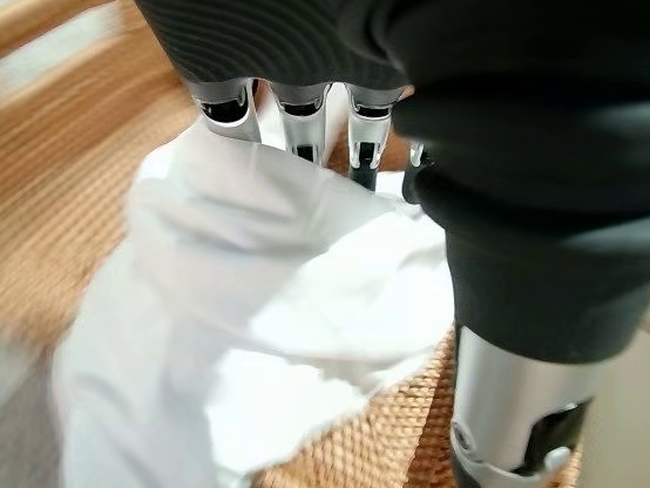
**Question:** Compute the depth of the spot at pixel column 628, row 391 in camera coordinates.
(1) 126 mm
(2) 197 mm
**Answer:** 2

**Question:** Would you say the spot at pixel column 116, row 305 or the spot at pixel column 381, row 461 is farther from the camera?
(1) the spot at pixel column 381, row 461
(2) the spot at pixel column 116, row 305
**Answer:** 1

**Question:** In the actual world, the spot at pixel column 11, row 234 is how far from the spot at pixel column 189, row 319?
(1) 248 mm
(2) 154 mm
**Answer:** 2

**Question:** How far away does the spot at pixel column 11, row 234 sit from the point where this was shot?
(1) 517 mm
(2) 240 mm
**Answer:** 2

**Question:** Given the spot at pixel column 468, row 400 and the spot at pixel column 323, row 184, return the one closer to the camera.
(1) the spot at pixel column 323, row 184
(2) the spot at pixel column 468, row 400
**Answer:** 2

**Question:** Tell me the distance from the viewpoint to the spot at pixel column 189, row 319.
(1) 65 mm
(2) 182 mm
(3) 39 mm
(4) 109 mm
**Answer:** 2

